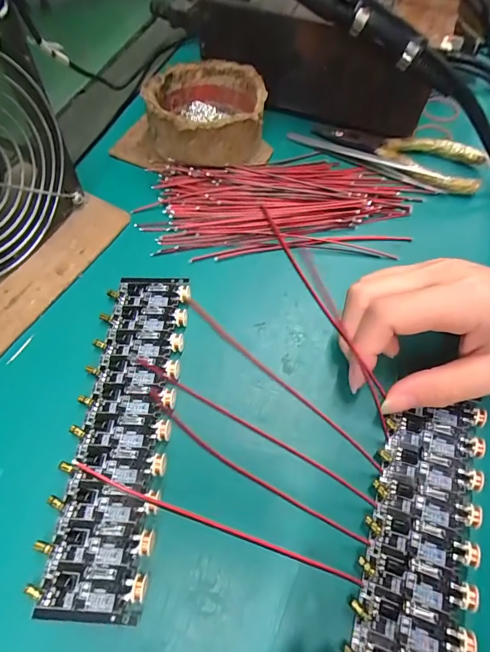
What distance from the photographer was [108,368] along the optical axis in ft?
0.667

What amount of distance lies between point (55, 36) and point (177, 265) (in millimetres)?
379

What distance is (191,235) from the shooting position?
0.251 metres

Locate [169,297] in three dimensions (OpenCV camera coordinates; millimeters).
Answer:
(-44, -16, 223)

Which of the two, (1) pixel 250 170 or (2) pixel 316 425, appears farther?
(1) pixel 250 170

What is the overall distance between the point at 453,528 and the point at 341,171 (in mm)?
241

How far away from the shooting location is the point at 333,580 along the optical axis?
16.4cm

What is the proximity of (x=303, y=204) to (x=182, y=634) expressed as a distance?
0.800 ft

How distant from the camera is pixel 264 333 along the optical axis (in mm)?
221

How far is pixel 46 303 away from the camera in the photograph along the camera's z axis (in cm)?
22.2

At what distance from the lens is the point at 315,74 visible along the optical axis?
28.8 centimetres

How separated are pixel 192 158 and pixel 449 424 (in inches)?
9.10

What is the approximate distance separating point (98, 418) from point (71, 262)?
103 millimetres

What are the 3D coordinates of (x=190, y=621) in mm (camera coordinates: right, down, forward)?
(-22, 121, 157)

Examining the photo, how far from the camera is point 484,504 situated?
6.82 inches

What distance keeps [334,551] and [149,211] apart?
22.4 centimetres

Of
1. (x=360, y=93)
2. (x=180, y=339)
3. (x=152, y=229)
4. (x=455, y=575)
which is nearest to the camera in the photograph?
(x=455, y=575)

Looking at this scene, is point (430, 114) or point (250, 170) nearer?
point (250, 170)

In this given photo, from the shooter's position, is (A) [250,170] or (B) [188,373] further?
(A) [250,170]

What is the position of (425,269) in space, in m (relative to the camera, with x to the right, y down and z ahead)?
(0.090, -0.028, 0.191)

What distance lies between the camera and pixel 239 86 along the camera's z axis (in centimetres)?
29.3

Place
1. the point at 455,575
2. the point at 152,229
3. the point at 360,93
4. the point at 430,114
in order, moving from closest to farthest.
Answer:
the point at 455,575
the point at 152,229
the point at 360,93
the point at 430,114

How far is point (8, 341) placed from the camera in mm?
208
